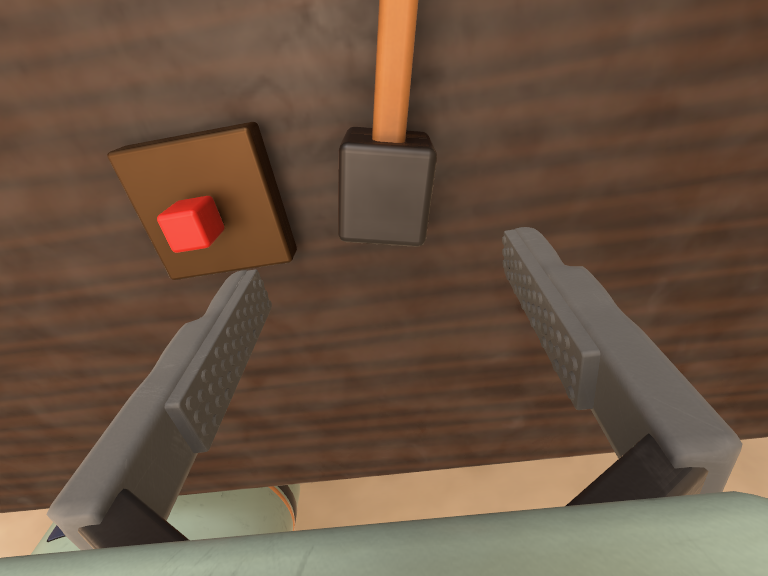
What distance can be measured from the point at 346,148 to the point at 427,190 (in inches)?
1.89

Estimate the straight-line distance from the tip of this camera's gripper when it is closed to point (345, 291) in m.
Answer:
0.18

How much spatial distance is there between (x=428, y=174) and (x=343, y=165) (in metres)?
0.04

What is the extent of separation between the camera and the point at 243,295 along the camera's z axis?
0.12 metres

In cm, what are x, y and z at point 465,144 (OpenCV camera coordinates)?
(5.2, -9.1, 25.4)

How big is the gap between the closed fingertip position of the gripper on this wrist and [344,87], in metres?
0.15

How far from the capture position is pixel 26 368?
0.36 metres

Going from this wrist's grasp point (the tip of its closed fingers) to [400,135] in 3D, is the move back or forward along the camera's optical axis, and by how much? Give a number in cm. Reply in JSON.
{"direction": "forward", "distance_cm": 7.7}

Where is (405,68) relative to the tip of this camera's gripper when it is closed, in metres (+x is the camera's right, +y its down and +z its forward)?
(0.011, -0.101, 0.060)

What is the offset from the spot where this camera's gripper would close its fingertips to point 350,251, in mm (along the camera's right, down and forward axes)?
(-24, -21, 159)

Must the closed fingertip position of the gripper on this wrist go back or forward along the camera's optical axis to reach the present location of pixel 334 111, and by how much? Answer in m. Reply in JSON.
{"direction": "forward", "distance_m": 0.110}

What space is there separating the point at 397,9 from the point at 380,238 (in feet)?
0.36

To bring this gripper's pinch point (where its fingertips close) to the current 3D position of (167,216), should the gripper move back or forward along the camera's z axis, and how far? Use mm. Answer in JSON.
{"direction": "forward", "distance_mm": 88}

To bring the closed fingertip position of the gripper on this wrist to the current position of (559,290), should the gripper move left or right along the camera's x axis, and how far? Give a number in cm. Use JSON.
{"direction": "right", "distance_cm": 4.2}

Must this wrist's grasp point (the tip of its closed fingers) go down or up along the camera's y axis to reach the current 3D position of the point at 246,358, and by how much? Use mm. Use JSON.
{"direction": "down", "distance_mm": 26}

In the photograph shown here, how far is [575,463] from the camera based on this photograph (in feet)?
4.94

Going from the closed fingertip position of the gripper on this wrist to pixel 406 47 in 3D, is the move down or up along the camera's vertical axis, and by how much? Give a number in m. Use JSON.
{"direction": "up", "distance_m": 0.109}

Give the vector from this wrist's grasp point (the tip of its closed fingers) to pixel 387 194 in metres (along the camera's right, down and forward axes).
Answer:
(0.003, -0.045, 0.082)

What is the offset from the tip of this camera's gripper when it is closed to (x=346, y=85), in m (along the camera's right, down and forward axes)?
(-0.021, -0.114, 0.102)

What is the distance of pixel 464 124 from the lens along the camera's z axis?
0.25m
